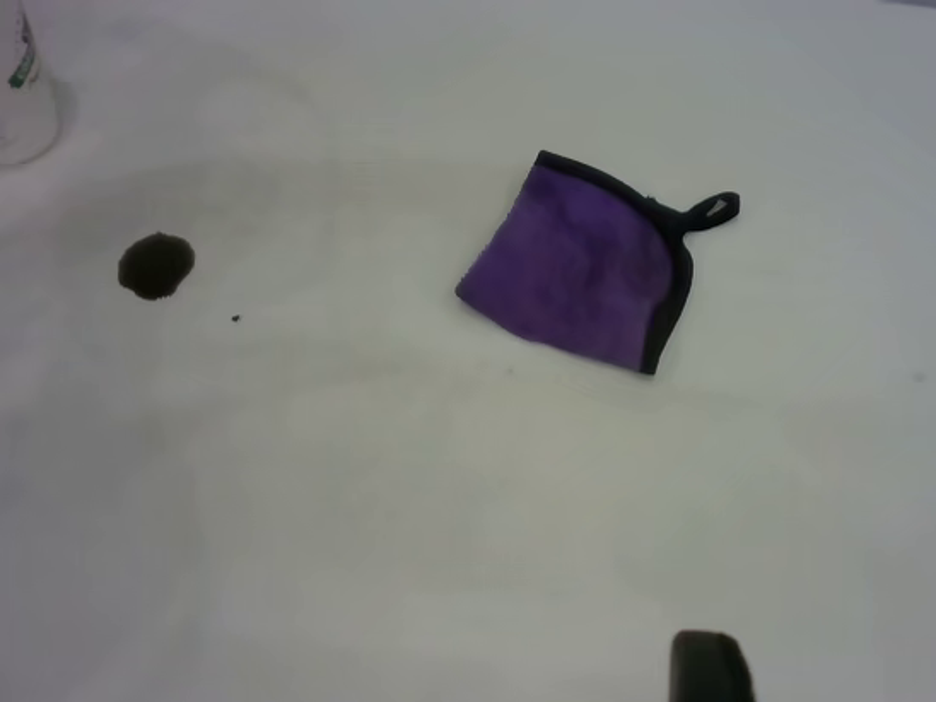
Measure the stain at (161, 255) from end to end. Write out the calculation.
Actual span ≈ 4.1 cm
Endpoints: (133, 291), (177, 236)
Span in pixels = sqrt((177 - 133)^2 + (291 - 236)^2) = 70 px
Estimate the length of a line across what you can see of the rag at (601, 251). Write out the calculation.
Actual span ≈ 11.4 cm
Endpoints: (512, 205), (688, 297)
Span in pixels = sqrt((688 - 512)^2 + (297 - 205)^2) = 199 px
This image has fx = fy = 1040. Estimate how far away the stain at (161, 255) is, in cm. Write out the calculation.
Distance from the camera = focal length * actual span / span in pixels = 1040 * 4.1 / 70 = 60.9 cm
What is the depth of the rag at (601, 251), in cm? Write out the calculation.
Distance from the camera = focal length * actual span / span in pixels = 1040 * 11.4 / 199 = 59.6 cm
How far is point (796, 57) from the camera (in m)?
0.689
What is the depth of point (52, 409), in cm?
54.0
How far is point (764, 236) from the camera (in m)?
0.611
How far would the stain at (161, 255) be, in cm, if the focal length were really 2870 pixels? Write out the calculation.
Distance from the camera = focal length * actual span / span in pixels = 2870 * 4.1 / 70 = 168.1 cm
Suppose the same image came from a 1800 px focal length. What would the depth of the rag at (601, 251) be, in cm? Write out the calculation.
Distance from the camera = focal length * actual span / span in pixels = 1800 * 11.4 / 199 = 103.1 cm
